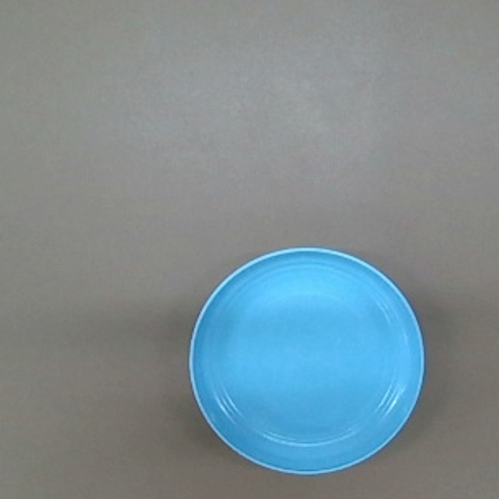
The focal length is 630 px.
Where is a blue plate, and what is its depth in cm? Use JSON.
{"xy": [305, 341], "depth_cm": 54.9}
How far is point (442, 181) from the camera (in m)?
0.531
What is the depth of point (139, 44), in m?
0.512
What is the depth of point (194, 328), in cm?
55.1
